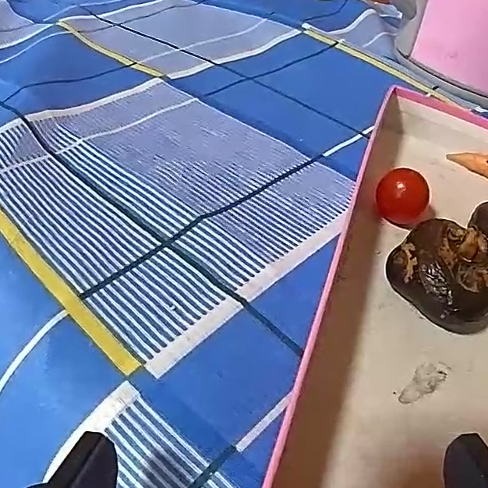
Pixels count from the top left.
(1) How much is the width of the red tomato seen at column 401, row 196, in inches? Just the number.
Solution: 1.0
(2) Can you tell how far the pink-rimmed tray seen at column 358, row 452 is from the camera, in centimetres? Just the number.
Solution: 14.4
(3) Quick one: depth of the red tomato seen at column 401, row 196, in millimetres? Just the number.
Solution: 209
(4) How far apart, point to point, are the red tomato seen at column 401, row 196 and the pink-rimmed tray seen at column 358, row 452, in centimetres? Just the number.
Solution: 11.9
